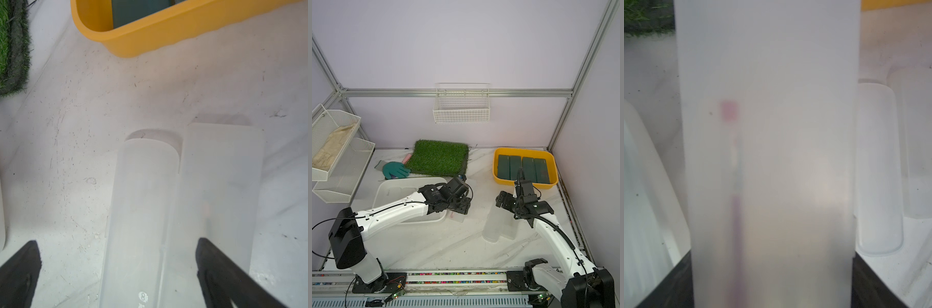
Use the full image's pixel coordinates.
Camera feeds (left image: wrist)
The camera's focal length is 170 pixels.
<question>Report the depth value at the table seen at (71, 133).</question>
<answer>9.7 in</answer>
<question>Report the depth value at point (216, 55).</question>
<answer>8.3 in</answer>
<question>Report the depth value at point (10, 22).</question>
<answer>10.5 in</answer>
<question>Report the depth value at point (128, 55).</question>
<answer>8.5 in</answer>
